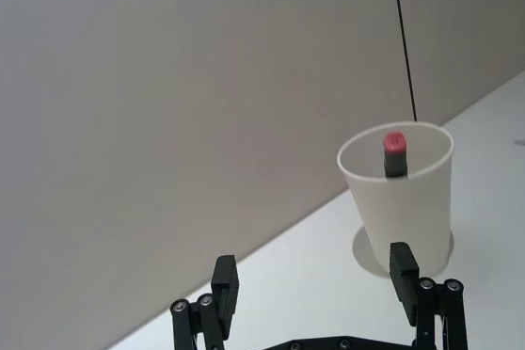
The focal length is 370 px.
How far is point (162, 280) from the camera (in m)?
0.324
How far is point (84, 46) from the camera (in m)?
0.255
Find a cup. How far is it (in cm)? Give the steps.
Location: (403, 209)
Edges: (353, 197), (449, 199)
Size in pixels = √((449 - 353)² + (199 - 197)²) = 96 px
Actual size ≈ 6.9 cm
Distance from the camera = focal length × actual size / size in pixels = 370 × 6.9 / 96 = 26.6 cm
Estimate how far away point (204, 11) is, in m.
0.295
